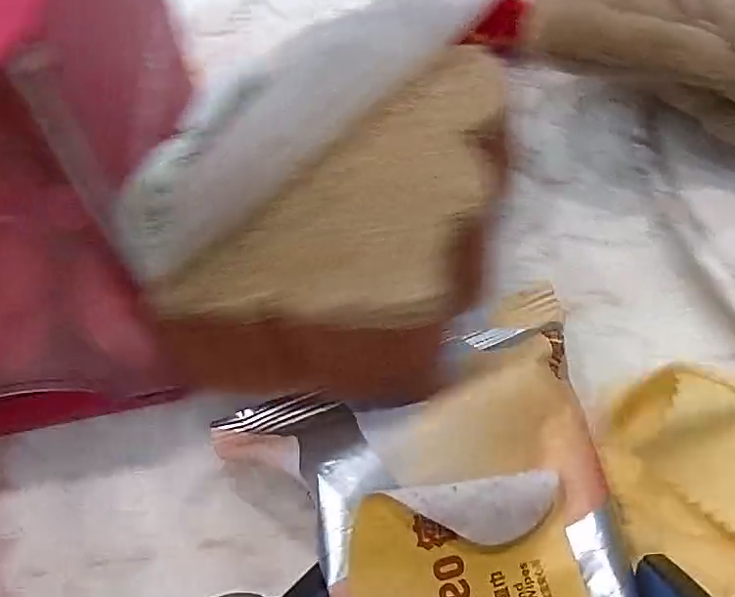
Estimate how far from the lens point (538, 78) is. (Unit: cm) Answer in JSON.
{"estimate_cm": 25.2}
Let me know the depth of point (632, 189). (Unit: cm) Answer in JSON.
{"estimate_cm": 22.0}
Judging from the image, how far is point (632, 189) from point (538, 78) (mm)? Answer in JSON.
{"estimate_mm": 59}
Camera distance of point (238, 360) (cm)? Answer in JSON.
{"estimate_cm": 16.8}
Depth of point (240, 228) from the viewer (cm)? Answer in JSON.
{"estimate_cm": 17.0}
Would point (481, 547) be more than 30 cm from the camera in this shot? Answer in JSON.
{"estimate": false}
